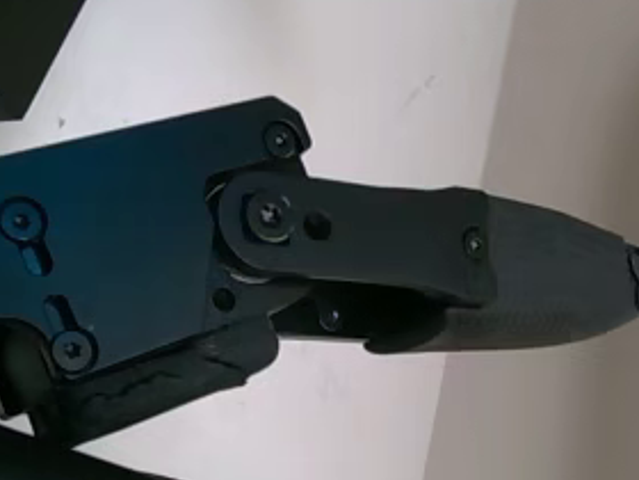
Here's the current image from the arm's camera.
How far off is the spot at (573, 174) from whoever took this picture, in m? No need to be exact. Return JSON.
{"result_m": 0.80}
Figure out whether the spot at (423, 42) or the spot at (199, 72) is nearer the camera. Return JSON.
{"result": "spot at (199, 72)"}
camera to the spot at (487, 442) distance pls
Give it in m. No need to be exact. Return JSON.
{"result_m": 0.66}
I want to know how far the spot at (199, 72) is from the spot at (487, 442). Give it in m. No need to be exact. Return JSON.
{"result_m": 0.40}
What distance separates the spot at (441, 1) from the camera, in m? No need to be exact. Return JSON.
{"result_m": 0.68}
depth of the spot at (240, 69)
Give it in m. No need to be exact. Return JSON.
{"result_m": 0.40}
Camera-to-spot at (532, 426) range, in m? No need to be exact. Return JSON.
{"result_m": 0.66}
